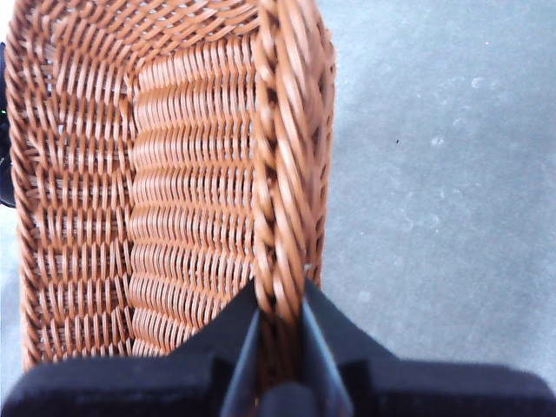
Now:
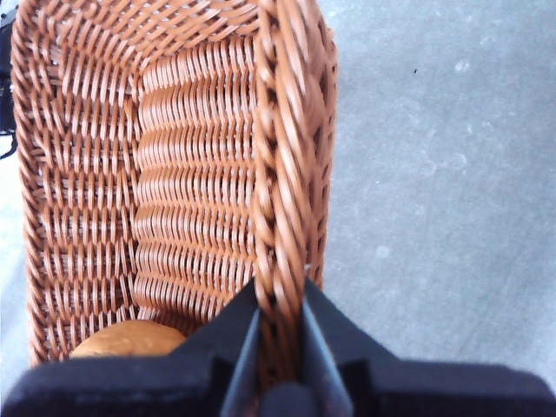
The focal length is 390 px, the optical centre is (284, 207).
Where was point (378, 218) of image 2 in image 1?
[361, 265]
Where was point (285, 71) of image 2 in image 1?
moved
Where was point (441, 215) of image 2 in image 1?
[417, 266]
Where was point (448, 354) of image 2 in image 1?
hidden
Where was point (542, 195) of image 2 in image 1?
[502, 256]
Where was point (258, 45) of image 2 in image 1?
moved
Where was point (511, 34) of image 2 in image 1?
[478, 118]
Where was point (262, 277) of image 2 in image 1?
moved
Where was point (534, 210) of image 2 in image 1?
[495, 268]
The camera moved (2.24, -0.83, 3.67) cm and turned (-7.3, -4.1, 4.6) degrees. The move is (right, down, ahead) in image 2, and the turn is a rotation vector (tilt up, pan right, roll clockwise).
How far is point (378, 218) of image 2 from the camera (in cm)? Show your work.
Match in image 1: (361, 265)
Lens distortion: small
Corrected for the turn = (361, 265) rotated by (7.3, 4.1, -4.6) degrees = (392, 208)
Shift in x = 392 - 378 = 14 px
Pixels from centre = 392 - 284 = 108 px
Depth = (focal length × move right - pixels from centre × move ahead) / shift = (390 × 2.24 - 108 × 3.67) / 14 = (873.6 - 396.36) / 14 = 477.24 / 14 = 34.1 cm
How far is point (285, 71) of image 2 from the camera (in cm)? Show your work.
Match in image 1: it moved, so can't triangulate
Depth ≈ 10.8 cm
